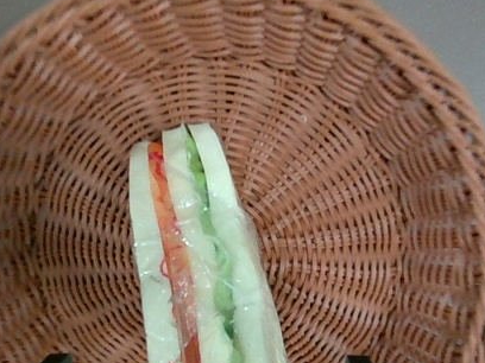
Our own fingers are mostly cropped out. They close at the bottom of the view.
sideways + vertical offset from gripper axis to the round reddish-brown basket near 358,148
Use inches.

The alignment correction needed for the round reddish-brown basket near 358,148 in the end effector's frame is 2.9 in to the right and 2.9 in up.

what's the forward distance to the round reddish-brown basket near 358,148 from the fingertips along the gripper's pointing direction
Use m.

0.105 m ahead.

